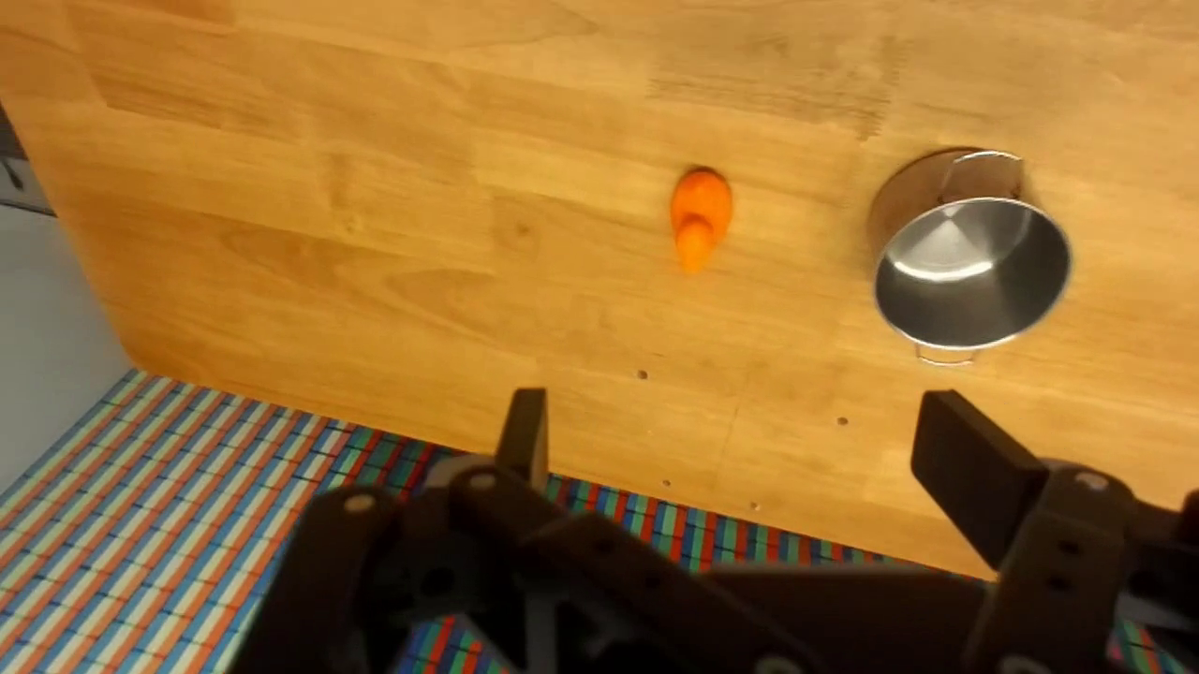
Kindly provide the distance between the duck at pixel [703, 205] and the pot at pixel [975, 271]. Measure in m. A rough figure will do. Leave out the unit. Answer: 0.17
